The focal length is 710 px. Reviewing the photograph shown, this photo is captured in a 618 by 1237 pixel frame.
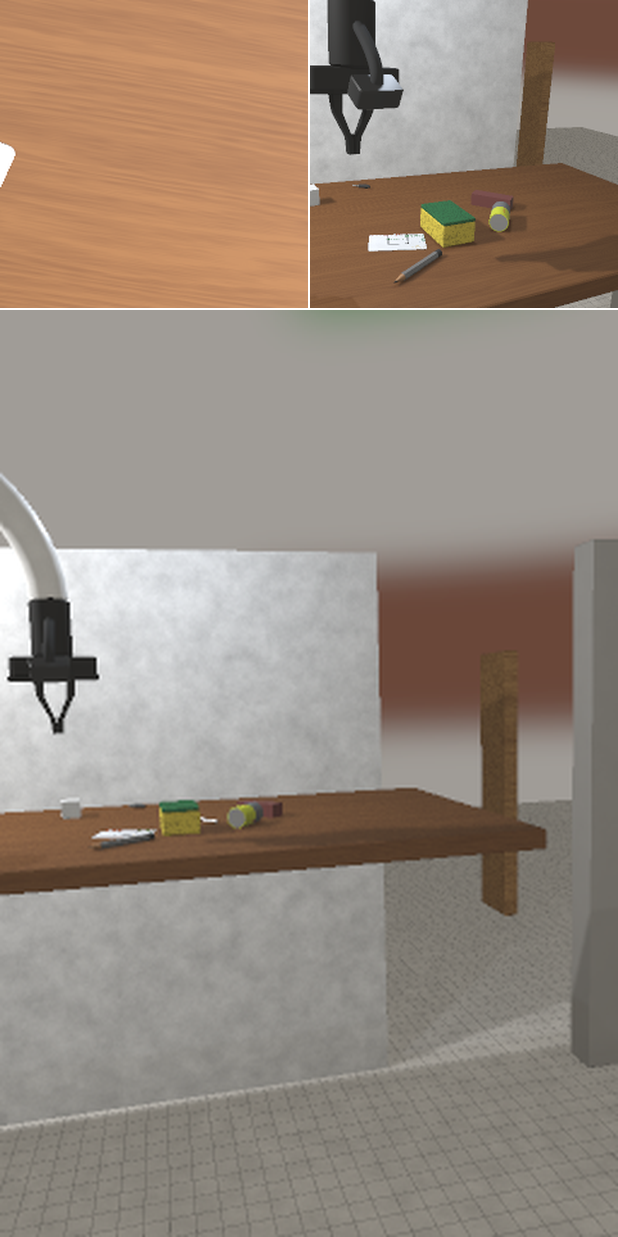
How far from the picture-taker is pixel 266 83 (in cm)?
24.6

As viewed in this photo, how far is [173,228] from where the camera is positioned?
27.1cm

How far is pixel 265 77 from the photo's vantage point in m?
0.245

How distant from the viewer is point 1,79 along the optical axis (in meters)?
0.244

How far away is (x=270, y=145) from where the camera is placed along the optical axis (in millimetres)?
256

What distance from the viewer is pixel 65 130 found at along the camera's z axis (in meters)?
0.253
